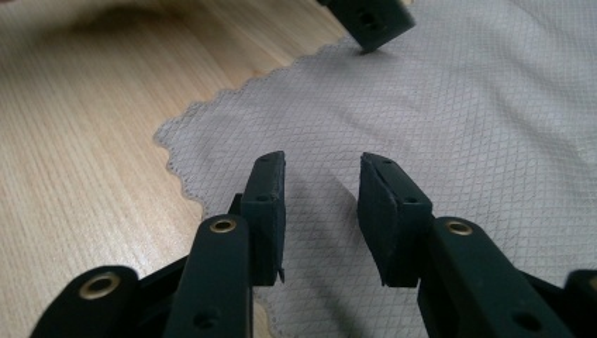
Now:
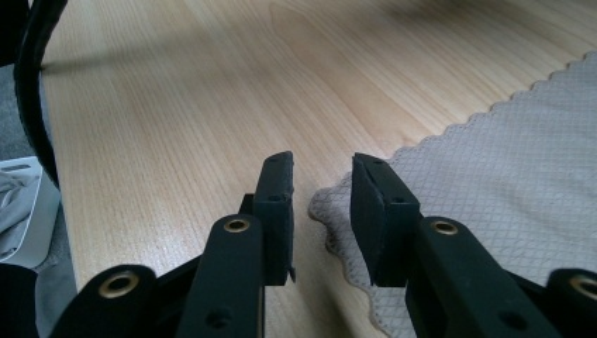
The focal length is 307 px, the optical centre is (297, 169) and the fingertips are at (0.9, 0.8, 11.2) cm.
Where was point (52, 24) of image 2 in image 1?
out of view
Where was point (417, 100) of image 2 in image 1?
[273, 38]
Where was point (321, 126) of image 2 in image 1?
[178, 66]
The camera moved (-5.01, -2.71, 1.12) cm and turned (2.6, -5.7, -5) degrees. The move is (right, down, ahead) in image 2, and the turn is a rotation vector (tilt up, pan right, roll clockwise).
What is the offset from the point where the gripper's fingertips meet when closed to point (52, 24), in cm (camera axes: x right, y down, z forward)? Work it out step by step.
Match in image 1: out of view, so can't triangulate
Depth ≈ 15.1 cm
Right of the camera ≈ -12.2 cm
Down from the camera ≈ -7.2 cm
From the fingertips = (right, down, depth) − fingertips = (-12.2, -7.2, 15.1) − (0.9, 0.8, 11.2) = (-13.1, -8.0, 3.9) cm
Between the fingers? no
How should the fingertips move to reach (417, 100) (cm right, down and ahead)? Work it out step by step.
Match in image 1: (273, 38)
Lens distortion: small
With the camera's turn undone = (273, 38) rotated by (-2.6, 5.7, 5) degrees = (314, 54)
Shift in x = 314 − 417 = -103 px
Pixels from centre = 314 − 297 = 17 px
Depth = (focal length × move right − pixels from centre × move ahead) / shift = (307 × (-5.01) − 17 × 1.12) / (-103) = (-1538.07 − 19.04) / (-103) = -1557.11 / (-103) = 15.1 cm
Right of the camera = (x − centre x) × depth / focal length = (417 − 297) × 15.1 / 307 = 5.9 cm
Down from the camera = (y − centre y) × depth / focal length = (100 − 169) × 15.1 / 307 = -3.4 cm
From the fingertips = (right, down, depth) − fingertips = (5.9, -3.4, 15.1) − (0.9, 0.8, 11.2) = (5.0, -4.2, 3.9) cm
Between the fingers? no
